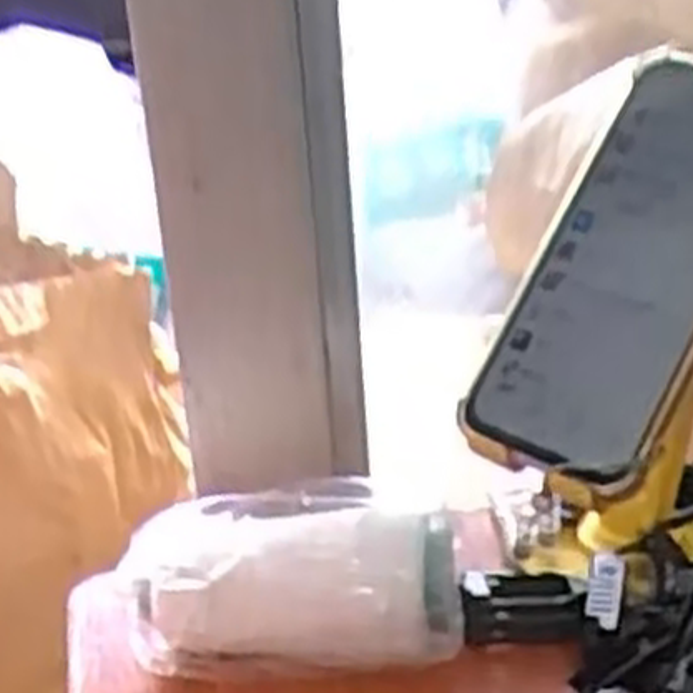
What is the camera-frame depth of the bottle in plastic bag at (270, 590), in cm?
48.0
